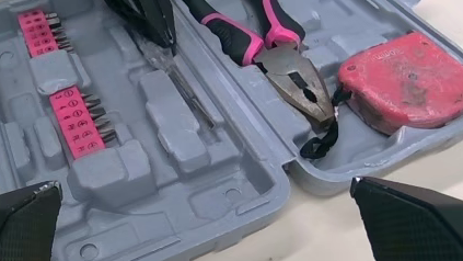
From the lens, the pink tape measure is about 23 centimeters away.
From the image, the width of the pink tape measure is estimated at 6 centimeters.
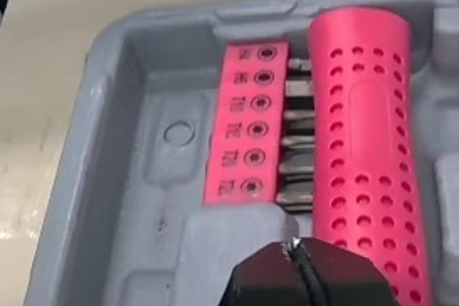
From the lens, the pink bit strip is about 16 centimeters away.
